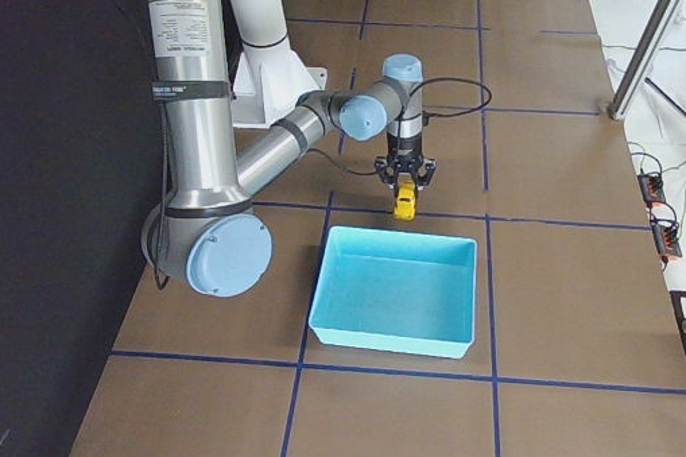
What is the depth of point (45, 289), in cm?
96.1
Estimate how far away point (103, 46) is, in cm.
106.5
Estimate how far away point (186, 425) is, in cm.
95.7
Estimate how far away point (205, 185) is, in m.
0.646
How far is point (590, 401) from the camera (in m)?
0.982
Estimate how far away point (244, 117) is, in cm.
141.8
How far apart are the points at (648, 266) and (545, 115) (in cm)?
53.3
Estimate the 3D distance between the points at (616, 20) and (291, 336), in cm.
170.3
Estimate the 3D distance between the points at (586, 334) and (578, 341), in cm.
2.4
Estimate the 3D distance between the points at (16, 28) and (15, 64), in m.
0.057
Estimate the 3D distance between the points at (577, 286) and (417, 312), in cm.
37.1
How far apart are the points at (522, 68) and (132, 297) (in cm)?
127.9
